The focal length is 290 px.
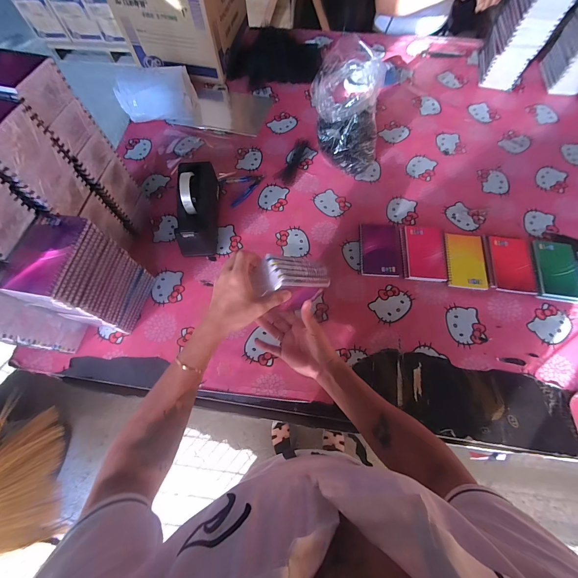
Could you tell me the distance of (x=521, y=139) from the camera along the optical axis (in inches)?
31.21

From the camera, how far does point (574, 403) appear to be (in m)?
0.54

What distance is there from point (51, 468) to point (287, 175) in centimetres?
149.6

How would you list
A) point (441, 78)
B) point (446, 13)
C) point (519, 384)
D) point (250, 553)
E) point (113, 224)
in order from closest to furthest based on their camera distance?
point (250, 553), point (519, 384), point (113, 224), point (441, 78), point (446, 13)

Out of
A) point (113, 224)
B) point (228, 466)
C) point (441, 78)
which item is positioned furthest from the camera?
point (228, 466)

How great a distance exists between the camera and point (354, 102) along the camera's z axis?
60.0 cm

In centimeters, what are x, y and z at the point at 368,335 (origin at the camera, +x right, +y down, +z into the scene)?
(16.4, 9.6, 59.1)

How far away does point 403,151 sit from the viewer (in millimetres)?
783

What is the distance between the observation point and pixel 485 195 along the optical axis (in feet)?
2.37

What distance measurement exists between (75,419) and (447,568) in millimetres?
1661

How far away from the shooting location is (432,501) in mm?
252

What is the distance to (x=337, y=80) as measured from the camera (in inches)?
25.77

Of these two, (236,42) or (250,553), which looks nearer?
(250,553)

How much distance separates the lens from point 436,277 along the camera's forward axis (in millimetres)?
628

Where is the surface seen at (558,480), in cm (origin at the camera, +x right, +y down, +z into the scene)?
(121.8, 86.5, 130.2)

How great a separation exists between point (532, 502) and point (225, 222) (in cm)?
171.5

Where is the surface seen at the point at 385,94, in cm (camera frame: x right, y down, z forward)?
(29.4, -59.3, 87.9)

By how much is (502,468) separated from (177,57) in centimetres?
208.3

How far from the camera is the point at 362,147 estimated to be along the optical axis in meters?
0.69

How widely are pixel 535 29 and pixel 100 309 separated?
1210 millimetres

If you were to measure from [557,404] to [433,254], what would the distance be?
358mm

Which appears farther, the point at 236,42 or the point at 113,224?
the point at 236,42

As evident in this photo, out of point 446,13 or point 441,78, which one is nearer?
point 441,78
